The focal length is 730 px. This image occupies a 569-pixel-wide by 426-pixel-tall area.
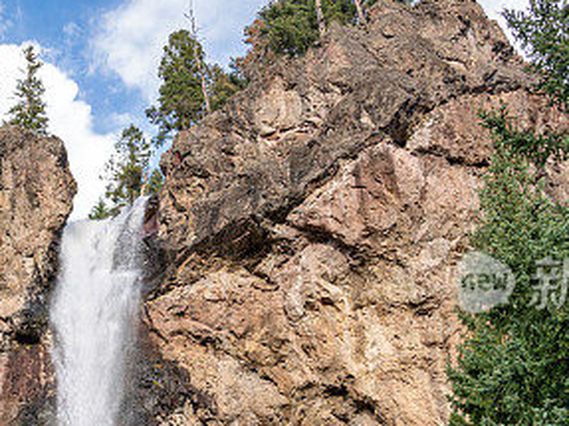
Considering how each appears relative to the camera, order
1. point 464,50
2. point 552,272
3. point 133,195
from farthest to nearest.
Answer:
point 133,195, point 464,50, point 552,272

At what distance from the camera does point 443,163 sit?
20.5 metres

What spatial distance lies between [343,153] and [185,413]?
8192 mm

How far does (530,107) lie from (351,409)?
32.1ft

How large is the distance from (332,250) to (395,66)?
6.48 meters

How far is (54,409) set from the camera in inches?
795

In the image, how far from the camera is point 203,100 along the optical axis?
3534 cm

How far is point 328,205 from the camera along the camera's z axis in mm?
20169

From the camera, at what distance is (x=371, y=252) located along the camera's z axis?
19.6m

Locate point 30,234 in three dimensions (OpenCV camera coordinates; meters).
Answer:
(-8.21, 0.67, 22.63)

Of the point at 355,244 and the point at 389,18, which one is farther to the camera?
the point at 389,18

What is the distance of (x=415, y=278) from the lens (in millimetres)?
19168

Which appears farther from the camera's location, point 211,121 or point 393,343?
point 211,121

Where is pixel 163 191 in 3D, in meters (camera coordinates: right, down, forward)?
(-4.01, -0.70, 23.84)

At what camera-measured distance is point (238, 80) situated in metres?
35.9

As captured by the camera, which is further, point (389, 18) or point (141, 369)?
point (389, 18)

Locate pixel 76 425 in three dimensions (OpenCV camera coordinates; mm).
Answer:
(-6001, 6182, 20111)

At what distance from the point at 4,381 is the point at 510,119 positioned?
14.6 m

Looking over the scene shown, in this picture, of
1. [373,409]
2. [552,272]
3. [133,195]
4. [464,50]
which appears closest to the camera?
[552,272]

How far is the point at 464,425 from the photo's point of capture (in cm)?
1334

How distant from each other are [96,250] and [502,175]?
14.7 m

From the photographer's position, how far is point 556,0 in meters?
12.1

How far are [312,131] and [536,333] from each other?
13.2m
